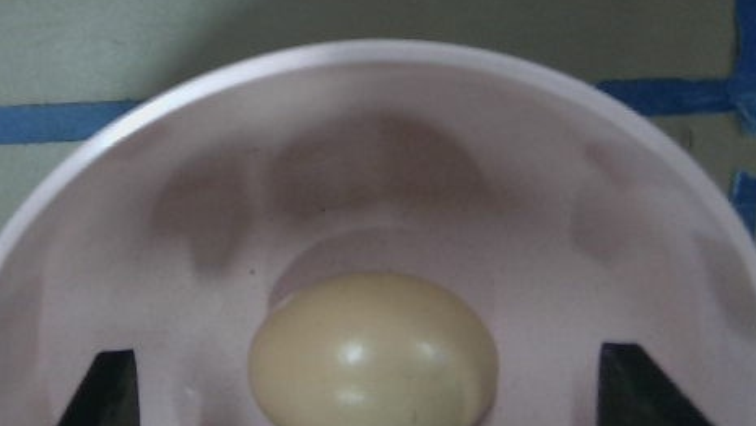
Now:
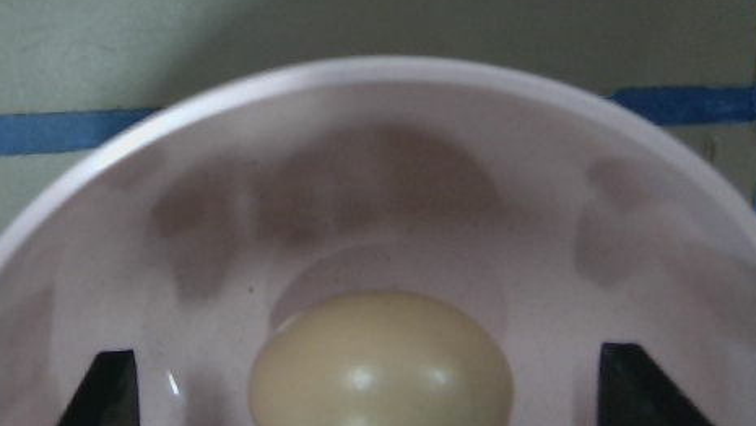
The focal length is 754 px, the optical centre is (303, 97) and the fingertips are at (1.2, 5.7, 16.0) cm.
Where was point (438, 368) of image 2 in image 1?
[426, 341]
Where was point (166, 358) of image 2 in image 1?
[171, 336]
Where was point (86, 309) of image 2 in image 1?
[96, 288]
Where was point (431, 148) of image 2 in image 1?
[425, 134]
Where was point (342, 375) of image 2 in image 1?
[335, 348]
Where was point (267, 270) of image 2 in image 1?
[268, 253]
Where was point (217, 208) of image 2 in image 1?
[220, 192]
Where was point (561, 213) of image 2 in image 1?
[548, 199]
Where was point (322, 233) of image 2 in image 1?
[321, 217]
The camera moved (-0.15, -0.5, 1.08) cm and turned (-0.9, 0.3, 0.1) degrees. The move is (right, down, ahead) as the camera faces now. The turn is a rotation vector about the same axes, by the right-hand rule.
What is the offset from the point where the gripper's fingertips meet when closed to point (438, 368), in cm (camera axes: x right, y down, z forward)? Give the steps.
In image 1: (426, 341)
Lens distortion: small
Corrected for the turn = (426, 341) rotated by (0.9, -0.3, -0.1) degrees = (422, 328)
Parallax in y = 328 - 368 = -40 px
Pixels from centre = 328 - 97 = 231 px
Depth = (focal length * move down - pixels from centre * move ahead) / parallax = (754 * (-0.5) - 231 * 1.08) / (-40) = (-377 - 249.48) / (-40) = -626.48 / (-40) = 15.7 cm
Right of the camera = (x - centre x) * depth / focal length = (438 - 303) * 15.7 / 754 = 2.8 cm
Down from the camera = (y - centre y) * depth / focal length = (368 - 97) * 15.7 / 754 = 5.6 cm
Offset = (right, down, depth) - fingertips = (2.8, 5.6, 15.7) - (1.2, 5.7, 16.0) = (1.6, -0.1, -0.3) cm
Between the fingers? yes
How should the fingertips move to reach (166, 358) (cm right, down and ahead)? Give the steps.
In image 1: (171, 336)
Lens distortion: small
Corrected for the turn = (171, 336) rotated by (0.9, -0.3, -0.1) degrees = (168, 323)
Parallax in y = 323 - 358 = -35 px
Pixels from centre = 323 - 97 = 226 px
Depth = (focal length * move down - pixels from centre * move ahead) / parallax = (754 * (-0.5) - 226 * 1.08) / (-35) = (-377 - 244.08) / (-35) = -621.08 / (-35) = 17.7 cm
Right of the camera = (x - centre x) * depth / focal length = (166 - 303) * 17.7 / 754 = -3.2 cm
Down from the camera = (y - centre y) * depth / focal length = (358 - 97) * 17.7 / 754 = 6.1 cm
Offset = (right, down, depth) - fingertips = (-3.2, 6.1, 17.7) - (1.2, 5.7, 16.0) = (-4.4, 0.4, 1.7) cm
Between the fingers? no
